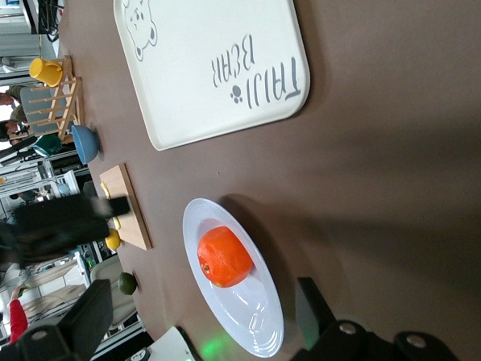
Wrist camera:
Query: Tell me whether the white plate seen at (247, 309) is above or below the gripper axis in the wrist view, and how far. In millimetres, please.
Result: Down 171 millimeters
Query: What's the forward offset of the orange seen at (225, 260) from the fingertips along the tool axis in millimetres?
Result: 202 millimeters
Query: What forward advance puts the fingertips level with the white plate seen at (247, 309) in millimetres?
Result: 259 millimeters
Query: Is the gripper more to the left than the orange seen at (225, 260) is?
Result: Yes
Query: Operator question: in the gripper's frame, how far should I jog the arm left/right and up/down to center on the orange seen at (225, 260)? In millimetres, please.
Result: Right 14 millimeters, then down 74 millimeters
